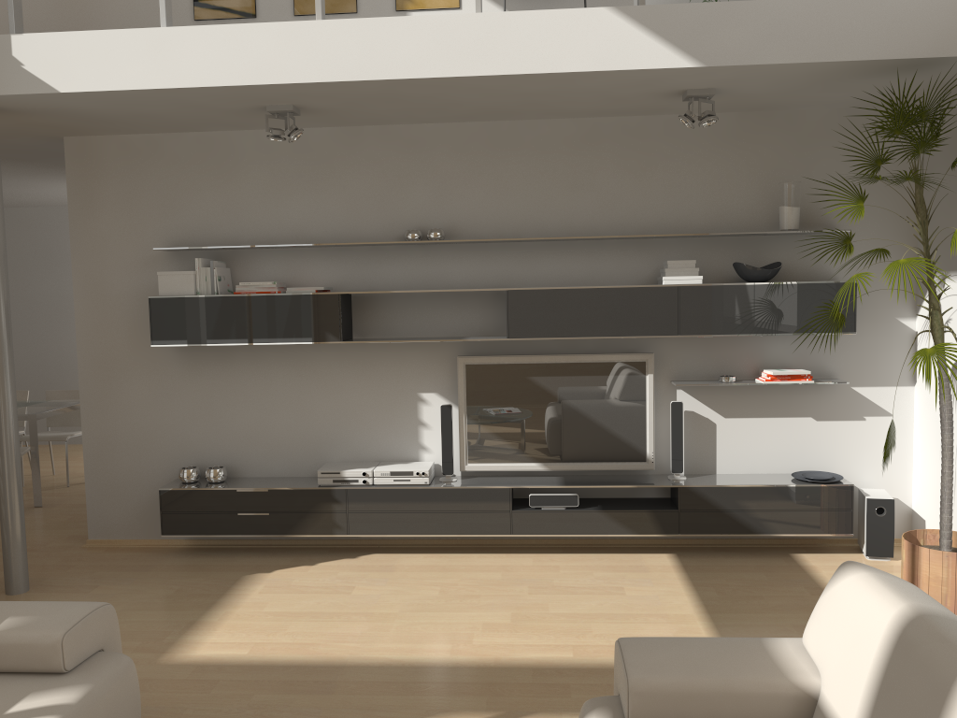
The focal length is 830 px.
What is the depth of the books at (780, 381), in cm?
504.7
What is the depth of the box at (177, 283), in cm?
520.7
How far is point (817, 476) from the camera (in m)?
5.04
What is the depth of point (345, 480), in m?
5.24
